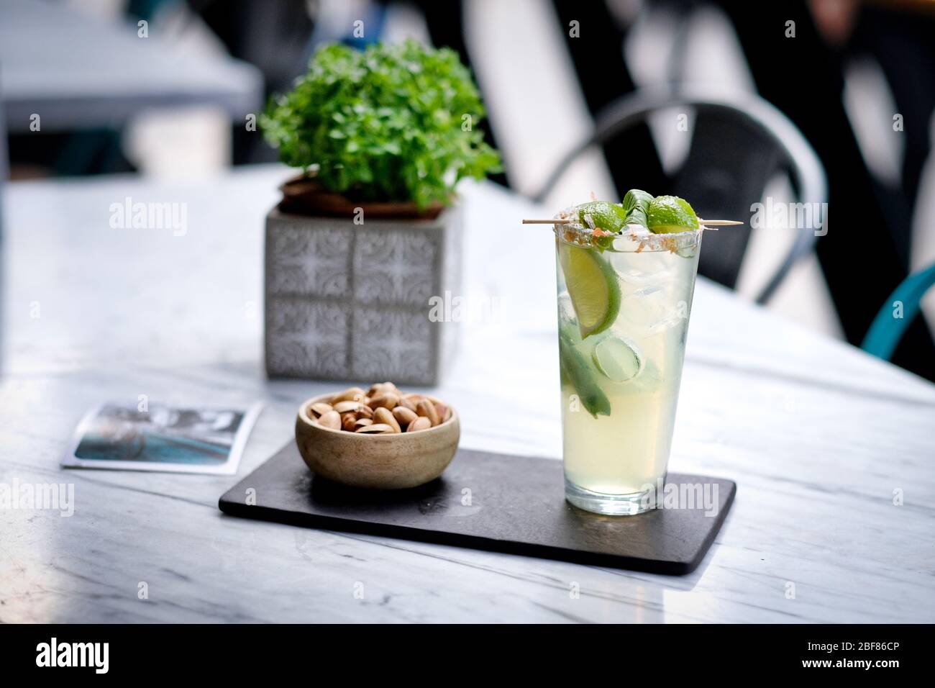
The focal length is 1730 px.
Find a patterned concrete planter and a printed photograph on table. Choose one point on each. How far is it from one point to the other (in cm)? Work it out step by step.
Patterned concrete planter: pixel (359, 296), depth ≈ 115.3 cm
Printed photograph on table: pixel (161, 439), depth ≈ 104.4 cm
Offset in the image plane ≈ 14.4 cm
Depth offset = 115.3 - 104.4 = 10.9 cm
Distance = sqrt(offset in the image plane^2 + depth offset^2) = sqrt(14.4^2 + 10.9^2) = 18.1 cm
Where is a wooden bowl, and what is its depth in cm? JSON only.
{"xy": [376, 452], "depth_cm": 93.3}
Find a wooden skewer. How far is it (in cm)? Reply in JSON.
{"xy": [575, 223], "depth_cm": 90.2}
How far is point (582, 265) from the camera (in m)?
0.90
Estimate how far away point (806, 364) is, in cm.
122.1
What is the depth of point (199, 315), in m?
1.30
